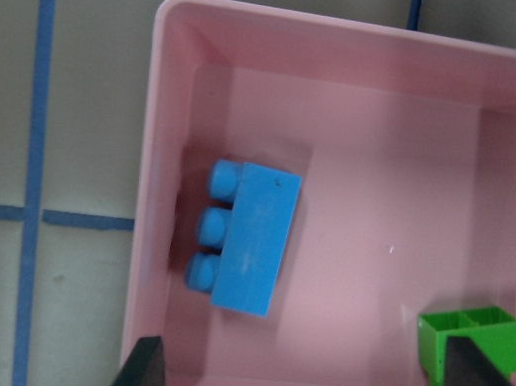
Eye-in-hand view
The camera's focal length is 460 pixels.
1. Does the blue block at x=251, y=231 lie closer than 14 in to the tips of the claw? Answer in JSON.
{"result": true}
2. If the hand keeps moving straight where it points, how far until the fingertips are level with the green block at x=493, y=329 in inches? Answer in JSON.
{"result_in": 6.0}
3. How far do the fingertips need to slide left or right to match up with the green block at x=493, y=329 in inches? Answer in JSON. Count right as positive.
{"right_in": 5.5}
